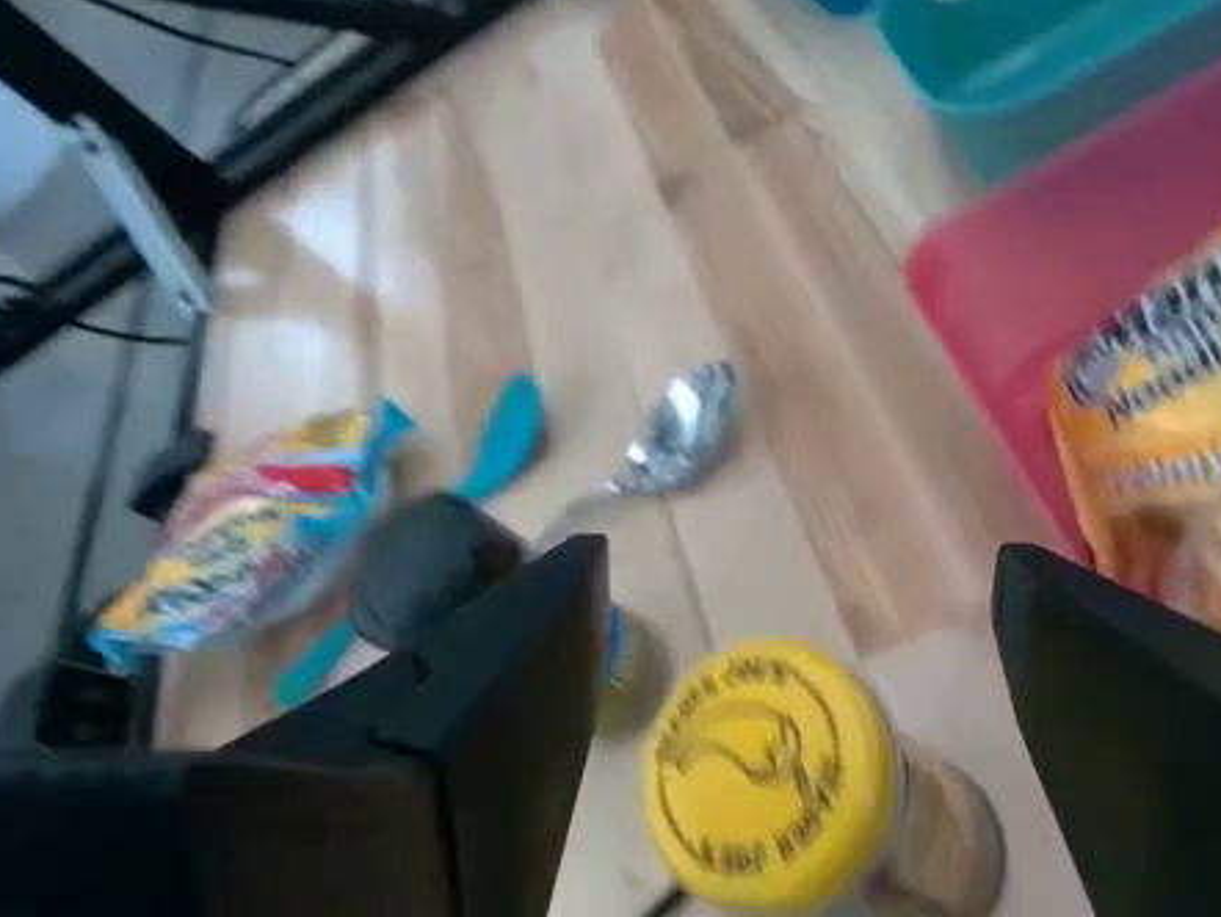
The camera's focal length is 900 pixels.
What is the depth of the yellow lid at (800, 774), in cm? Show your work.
Physical size ≈ 4.7 cm
Edge pixels: (645, 774), (896, 774)
Size in pixels = 896 − 645 = 251 px
Depth = focal length × physical size ÷ size in pixels = 900 × 4.7 ÷ 251 = 16.9 cm
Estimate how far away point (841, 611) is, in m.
0.289
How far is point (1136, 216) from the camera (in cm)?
27.9
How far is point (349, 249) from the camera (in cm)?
56.4
